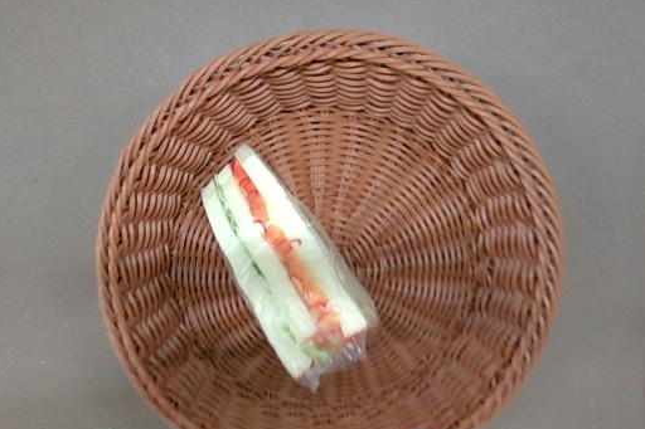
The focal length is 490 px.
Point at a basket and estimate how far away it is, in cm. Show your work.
Position in the image: (464, 227)
Endpoints: (159, 412), (501, 103)
Apparent span = √((501 − 159)² + (412 − 103)²) = 461 px
Real span ≈ 28.8 cm
Depth = focal length × real span / apparent span = 490 × 28.8 / 461 = 30.6 cm
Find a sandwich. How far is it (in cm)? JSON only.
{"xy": [289, 277], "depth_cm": 25.4}
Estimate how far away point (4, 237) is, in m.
0.354
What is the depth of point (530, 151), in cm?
28.5
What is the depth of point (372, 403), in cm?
37.0
